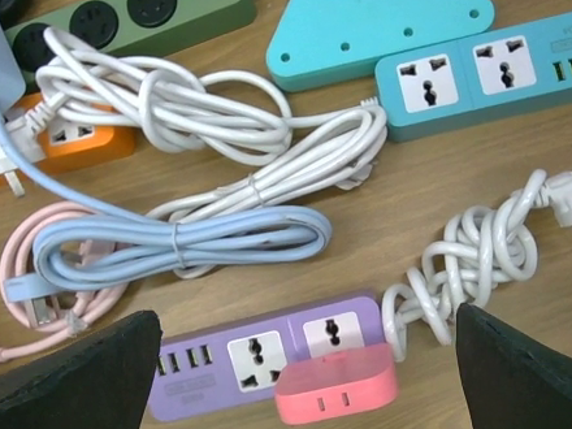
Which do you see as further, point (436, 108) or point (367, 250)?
point (367, 250)

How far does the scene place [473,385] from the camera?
0.409 feet

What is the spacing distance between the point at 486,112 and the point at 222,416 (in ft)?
0.89

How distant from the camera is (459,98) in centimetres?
32.6

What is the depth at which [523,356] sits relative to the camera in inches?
3.83

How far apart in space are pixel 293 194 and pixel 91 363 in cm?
23.5

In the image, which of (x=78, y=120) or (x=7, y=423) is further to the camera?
(x=78, y=120)

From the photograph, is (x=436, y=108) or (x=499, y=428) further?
(x=436, y=108)

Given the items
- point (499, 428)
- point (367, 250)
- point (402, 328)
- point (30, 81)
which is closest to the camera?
point (499, 428)

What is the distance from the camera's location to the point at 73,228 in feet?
1.02

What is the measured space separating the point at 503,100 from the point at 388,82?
74mm

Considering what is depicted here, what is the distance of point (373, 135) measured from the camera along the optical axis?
1.038ft

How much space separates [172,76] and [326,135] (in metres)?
0.11

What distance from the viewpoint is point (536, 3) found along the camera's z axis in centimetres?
36.0

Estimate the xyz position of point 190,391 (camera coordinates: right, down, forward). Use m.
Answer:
(-0.061, 0.113, 0.323)

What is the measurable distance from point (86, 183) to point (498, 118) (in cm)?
30.0

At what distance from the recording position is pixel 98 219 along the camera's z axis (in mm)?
317

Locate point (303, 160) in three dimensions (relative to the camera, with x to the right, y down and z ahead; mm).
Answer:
(12, -34, 330)

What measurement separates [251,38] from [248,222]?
16.0cm

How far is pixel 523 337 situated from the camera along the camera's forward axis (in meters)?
0.11

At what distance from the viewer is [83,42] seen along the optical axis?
0.35 meters

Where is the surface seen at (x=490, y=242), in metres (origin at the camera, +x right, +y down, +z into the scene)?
(0.121, 0.016, 0.295)

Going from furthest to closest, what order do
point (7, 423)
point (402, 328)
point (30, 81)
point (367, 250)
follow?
1. point (30, 81)
2. point (367, 250)
3. point (402, 328)
4. point (7, 423)
